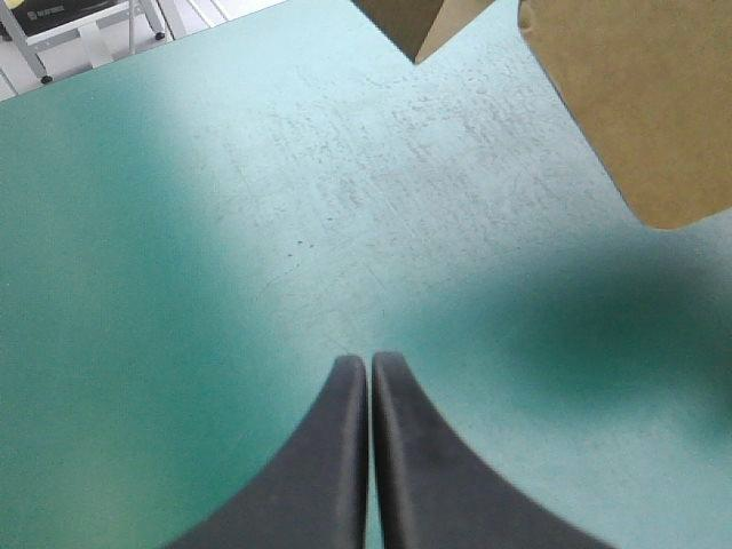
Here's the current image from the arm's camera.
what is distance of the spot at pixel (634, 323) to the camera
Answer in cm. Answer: The spot at pixel (634, 323) sits about 31.7 centimetres away.
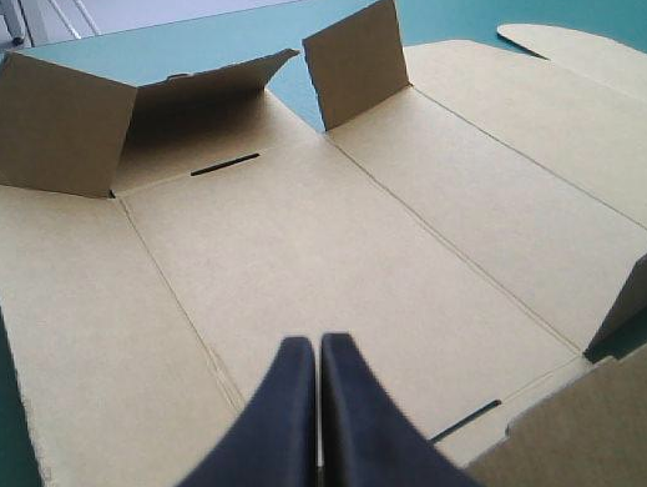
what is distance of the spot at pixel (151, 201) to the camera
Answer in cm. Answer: The spot at pixel (151, 201) sits about 46.5 centimetres away.
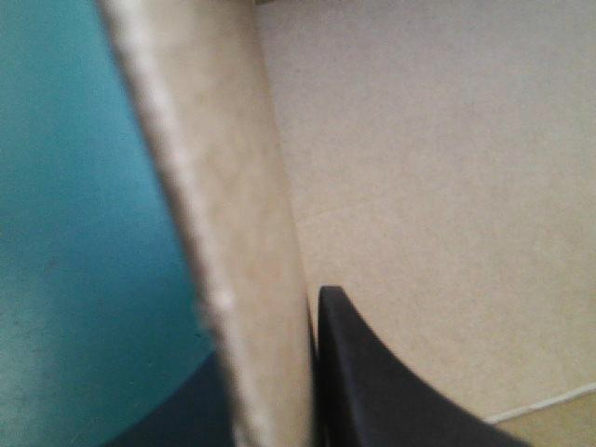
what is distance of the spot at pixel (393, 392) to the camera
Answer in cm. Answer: The spot at pixel (393, 392) sits about 7.1 centimetres away.
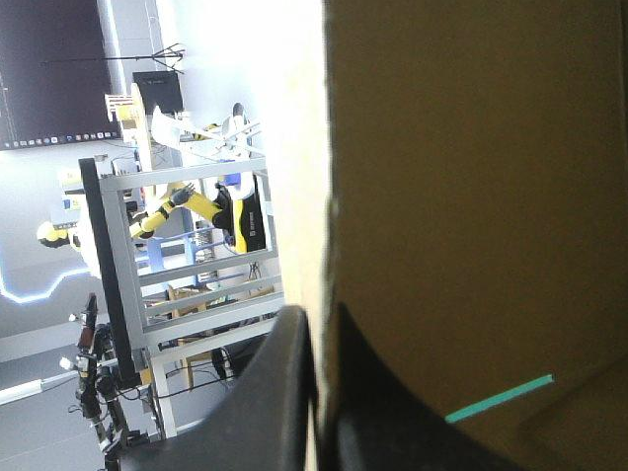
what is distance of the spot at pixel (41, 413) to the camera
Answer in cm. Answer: The spot at pixel (41, 413) sits about 411.1 centimetres away.
